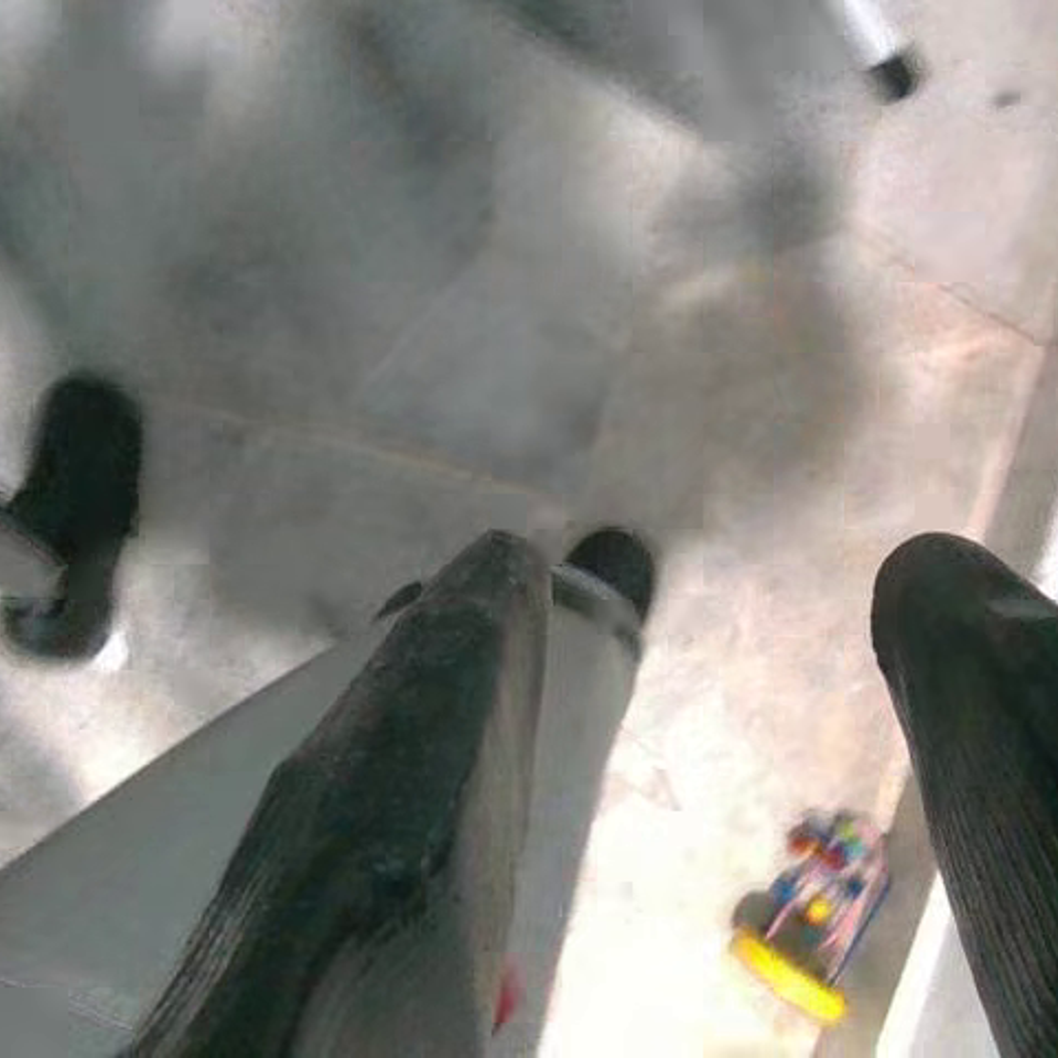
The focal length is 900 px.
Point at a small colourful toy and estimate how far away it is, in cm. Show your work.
Position in the image: (801, 926)
Opposite edges: (779, 993), (842, 812)
Apparent size = sqrt((842 - 779)^2 + (993 - 812)^2) = 192 px
True size: about 12.8 cm
Distance = focal length * true size / apparent size = 900 * 12.8 / 192 = 60.0 cm
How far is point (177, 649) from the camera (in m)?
0.626
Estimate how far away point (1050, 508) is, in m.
0.577
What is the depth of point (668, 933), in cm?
65.2
